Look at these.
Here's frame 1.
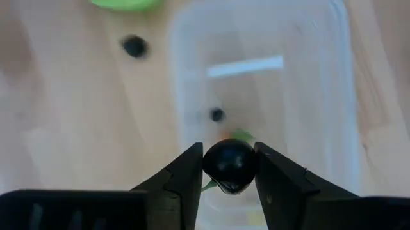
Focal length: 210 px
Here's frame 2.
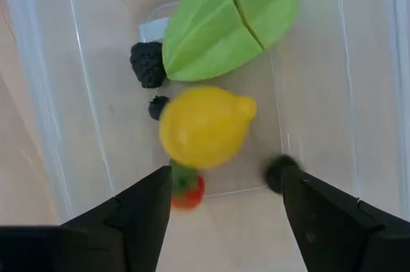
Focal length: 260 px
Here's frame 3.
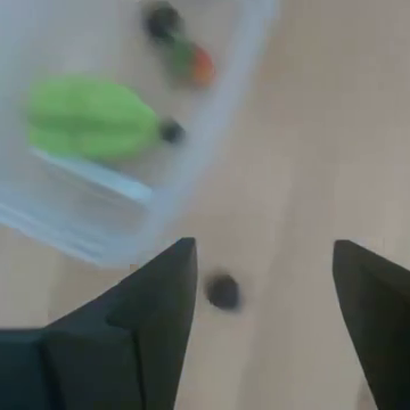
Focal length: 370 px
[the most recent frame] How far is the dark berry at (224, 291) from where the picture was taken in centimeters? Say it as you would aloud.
Twenty-six centimetres.
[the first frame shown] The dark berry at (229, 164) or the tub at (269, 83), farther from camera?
The tub.
